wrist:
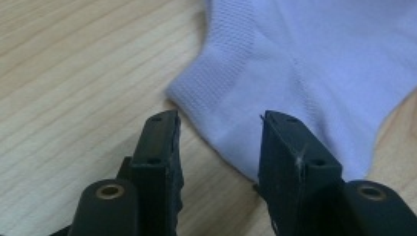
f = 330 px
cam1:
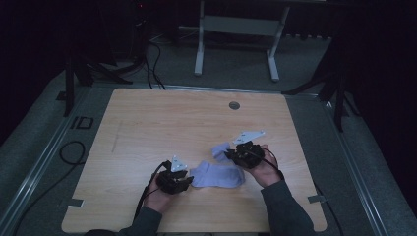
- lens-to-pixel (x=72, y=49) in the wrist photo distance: 5.0 in
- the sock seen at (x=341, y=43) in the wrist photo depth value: 5.6 in
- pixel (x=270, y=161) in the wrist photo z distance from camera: 3.4 in
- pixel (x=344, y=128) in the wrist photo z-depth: 4.7 in
